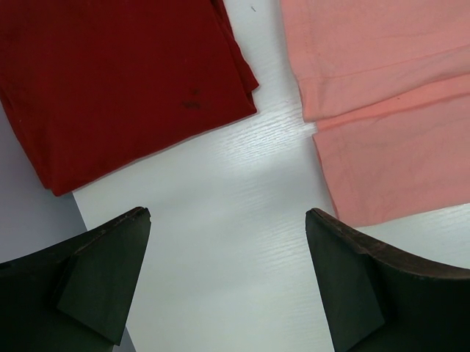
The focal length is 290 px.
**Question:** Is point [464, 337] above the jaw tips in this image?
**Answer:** no

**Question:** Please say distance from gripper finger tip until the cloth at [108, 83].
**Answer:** 22.2 cm

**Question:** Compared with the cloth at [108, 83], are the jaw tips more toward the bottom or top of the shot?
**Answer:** bottom

